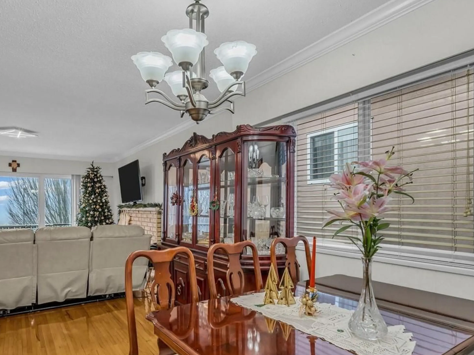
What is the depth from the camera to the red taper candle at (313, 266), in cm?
145.8
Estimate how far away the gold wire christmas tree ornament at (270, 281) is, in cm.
161.4
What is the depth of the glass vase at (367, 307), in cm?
117.4
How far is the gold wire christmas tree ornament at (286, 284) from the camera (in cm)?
161.2
